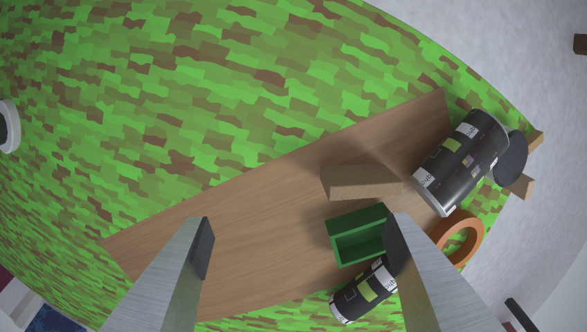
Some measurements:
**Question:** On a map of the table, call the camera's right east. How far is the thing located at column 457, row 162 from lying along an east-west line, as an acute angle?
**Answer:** 46 deg

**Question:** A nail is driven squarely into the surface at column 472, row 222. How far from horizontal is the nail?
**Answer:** 90 deg

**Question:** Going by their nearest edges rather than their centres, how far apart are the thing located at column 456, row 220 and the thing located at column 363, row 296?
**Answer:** 24 mm

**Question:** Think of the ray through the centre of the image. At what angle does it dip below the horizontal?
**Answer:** 70 deg

